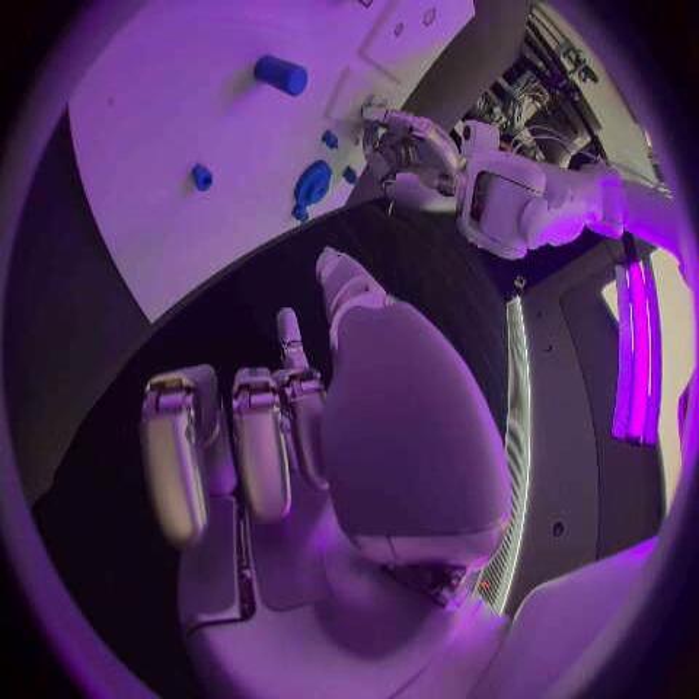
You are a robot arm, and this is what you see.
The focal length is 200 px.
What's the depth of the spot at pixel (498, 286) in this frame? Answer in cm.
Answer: 208.2
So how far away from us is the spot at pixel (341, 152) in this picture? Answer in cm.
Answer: 22.8
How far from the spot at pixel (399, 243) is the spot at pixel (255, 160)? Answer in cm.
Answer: 109.0
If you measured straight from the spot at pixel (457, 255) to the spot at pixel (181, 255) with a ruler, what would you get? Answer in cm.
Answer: 194.7
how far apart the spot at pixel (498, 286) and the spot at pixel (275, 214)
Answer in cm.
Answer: 287.7
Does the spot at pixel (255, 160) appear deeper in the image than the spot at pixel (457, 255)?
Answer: nope
